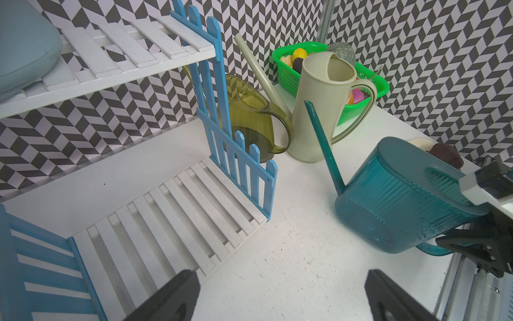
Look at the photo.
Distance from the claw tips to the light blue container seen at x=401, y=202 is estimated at twenty-seven centimetres.
